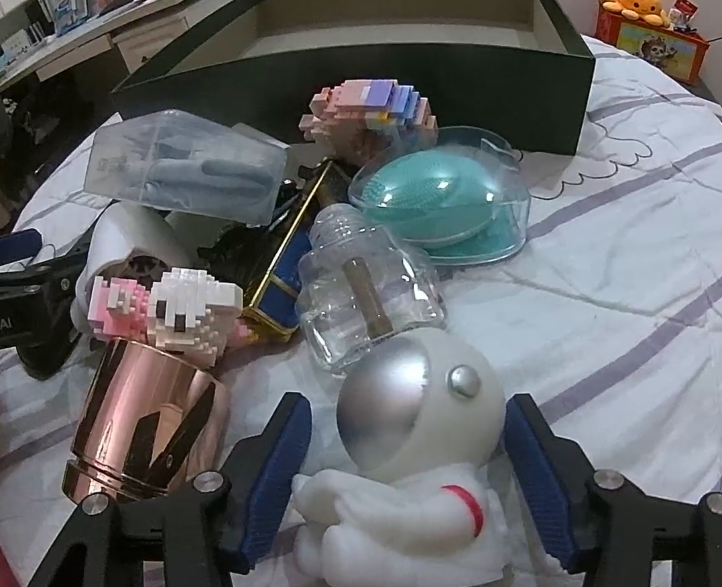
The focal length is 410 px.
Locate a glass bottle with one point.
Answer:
(365, 296)

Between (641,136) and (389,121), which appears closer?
(389,121)

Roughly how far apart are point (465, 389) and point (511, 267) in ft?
0.251

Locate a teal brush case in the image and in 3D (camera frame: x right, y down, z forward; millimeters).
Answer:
(445, 197), at (31, -35, 145)

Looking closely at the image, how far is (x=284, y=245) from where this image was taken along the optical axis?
0.495 feet

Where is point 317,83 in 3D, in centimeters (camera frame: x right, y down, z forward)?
(-2.4, -10.4, 18.5)

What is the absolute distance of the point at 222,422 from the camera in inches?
4.86

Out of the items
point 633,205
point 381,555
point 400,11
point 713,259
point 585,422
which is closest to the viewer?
point 381,555

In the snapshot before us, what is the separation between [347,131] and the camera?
17.4cm

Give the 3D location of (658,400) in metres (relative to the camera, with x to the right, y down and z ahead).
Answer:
(0.098, 0.036, 0.106)

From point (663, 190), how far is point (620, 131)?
54mm

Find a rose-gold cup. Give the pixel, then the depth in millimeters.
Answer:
(146, 429), 97 millimeters

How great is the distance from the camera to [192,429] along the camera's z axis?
0.357ft

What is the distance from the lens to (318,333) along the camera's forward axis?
0.136 m

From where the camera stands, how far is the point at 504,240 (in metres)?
0.151

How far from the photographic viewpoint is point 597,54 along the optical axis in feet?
0.826

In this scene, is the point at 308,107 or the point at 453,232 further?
the point at 308,107

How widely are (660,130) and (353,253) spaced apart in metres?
0.211

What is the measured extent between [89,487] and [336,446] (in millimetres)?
76

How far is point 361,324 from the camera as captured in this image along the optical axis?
13.4cm
